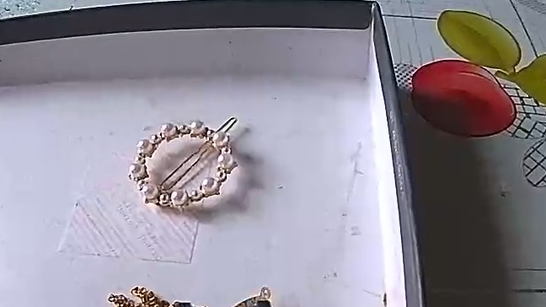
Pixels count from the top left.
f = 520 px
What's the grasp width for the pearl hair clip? It's about 0.041 m across.
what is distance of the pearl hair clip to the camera About 0.199 m.
